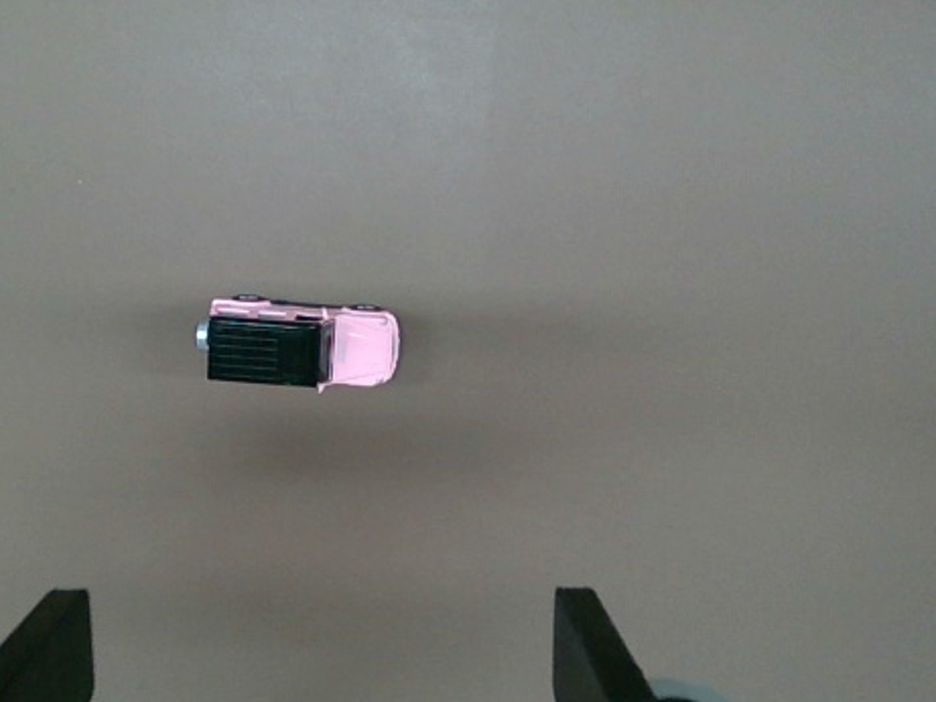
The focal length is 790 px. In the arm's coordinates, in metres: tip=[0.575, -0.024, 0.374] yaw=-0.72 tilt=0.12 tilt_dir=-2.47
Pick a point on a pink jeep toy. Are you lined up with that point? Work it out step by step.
Pink jeep toy: at (283, 343)
Going straight down, the gripper lands at: (370, 280)
Error right in the image ≈ -0.054 m
Error up in the image ≈ -0.029 m
Image right, in the arm's axes = (cos(yaw), sin(yaw)) = (cos(-0.72), sin(-0.72)) = (0.752, -0.659)
Image up, in the arm's axes = (-sin(yaw), cos(yaw)) = (0.659, 0.752)
Move = error right * image right + error up * image up = -0.054 * (0.752, -0.659) + (-0.029) * (0.659, 0.752) = (-0.060, 0.014) m
New position = tip + move = (0.575, -0.024) + (-0.060, 0.014) = (0.515, -0.010) m
Distance to move = sqrt((-0.060)^2 + 0.014^2) = 0.062 m
Lined up (within 0.02 m)? 0.062 >= 0.02, so no
